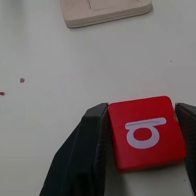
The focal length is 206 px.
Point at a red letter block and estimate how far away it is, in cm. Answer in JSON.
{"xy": [146, 132], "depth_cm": 8.9}
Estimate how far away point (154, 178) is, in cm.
9.6
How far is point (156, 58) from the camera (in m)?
0.126
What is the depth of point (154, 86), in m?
0.117
